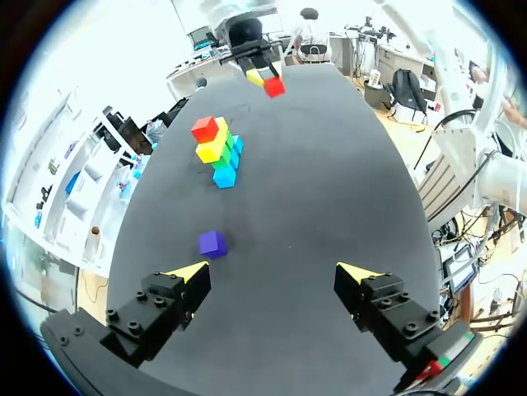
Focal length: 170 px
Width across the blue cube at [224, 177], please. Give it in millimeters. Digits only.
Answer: 42
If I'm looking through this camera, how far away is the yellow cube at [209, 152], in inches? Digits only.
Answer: 9.9
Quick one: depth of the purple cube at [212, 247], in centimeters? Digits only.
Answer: 22.7
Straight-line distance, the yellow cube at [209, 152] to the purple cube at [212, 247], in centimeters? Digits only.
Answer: 14.4
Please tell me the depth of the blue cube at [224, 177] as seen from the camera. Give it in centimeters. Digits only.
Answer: 29.4
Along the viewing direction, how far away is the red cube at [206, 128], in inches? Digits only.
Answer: 9.0
